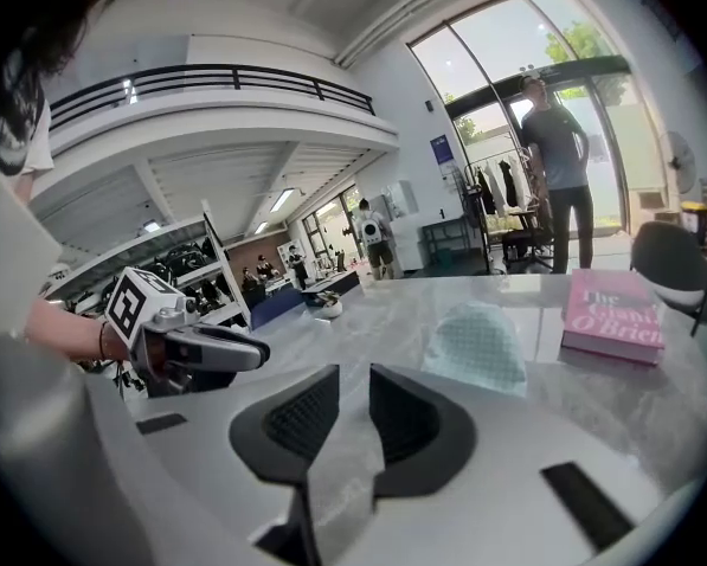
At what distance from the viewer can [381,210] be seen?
3.292 meters

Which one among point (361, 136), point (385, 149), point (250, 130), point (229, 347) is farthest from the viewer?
point (385, 149)

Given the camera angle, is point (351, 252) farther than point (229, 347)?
Yes

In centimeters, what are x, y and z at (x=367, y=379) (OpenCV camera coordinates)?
(2.4, 16.6, 28.5)

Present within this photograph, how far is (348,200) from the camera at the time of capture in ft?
14.377

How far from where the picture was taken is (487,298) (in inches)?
14.09

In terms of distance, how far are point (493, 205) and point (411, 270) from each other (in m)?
1.764

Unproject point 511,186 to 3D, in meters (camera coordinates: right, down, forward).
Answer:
(2.200, -1.323, 1.796)

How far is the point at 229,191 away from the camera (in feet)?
8.830

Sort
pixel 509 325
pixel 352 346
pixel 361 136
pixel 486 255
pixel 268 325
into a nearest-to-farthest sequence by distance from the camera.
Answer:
pixel 509 325 < pixel 352 346 < pixel 268 325 < pixel 486 255 < pixel 361 136

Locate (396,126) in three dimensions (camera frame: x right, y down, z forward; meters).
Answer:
(0.801, -2.931, 2.611)

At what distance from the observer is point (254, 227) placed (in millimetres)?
4298

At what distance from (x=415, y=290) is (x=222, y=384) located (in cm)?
53.6

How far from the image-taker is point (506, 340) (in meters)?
0.187

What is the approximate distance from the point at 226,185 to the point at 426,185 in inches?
139.44

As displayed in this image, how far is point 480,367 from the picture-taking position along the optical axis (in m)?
0.197

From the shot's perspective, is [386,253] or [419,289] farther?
[386,253]

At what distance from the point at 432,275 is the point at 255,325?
7.967 ft

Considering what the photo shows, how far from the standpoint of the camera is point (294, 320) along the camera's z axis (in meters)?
0.680

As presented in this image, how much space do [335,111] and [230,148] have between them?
1471 mm

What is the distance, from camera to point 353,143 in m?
2.335

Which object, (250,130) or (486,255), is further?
(486,255)

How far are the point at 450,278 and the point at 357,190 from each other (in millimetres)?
4018
